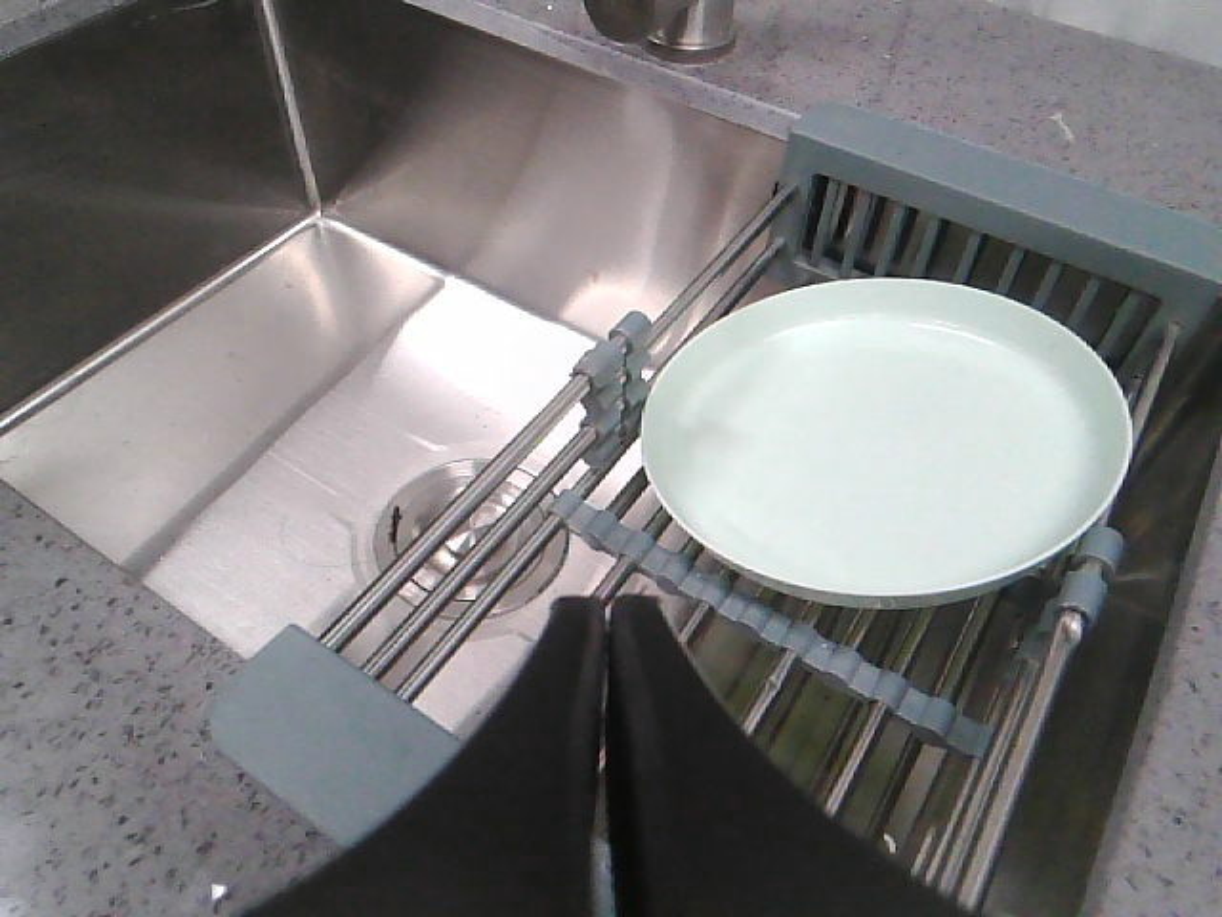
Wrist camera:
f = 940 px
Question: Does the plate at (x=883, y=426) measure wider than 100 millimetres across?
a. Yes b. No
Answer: a

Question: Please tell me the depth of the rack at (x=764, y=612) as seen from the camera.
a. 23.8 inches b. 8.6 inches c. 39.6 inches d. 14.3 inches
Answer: d

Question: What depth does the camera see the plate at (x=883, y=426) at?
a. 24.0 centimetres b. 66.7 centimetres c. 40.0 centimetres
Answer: c

